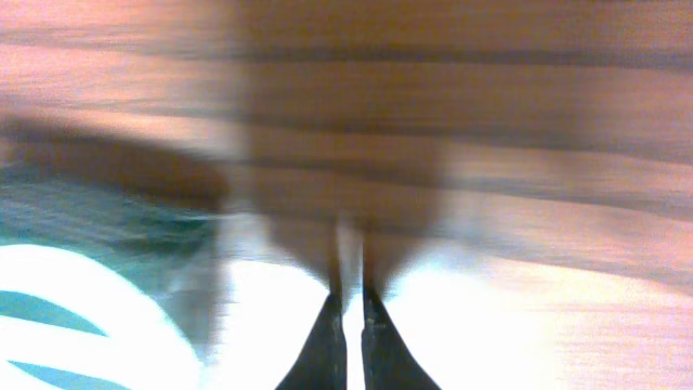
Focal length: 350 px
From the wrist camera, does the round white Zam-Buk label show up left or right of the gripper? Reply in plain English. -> To grasp the round white Zam-Buk label, the jaws have to slide left.
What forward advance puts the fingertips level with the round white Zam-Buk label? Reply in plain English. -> Depth-wise, along the approach, the round white Zam-Buk label lies in front of the fingers by 0.9 centimeters.
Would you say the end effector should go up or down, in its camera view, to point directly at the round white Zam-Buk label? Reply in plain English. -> To face the round white Zam-Buk label head-on, the arm should shift in its camera frame down.
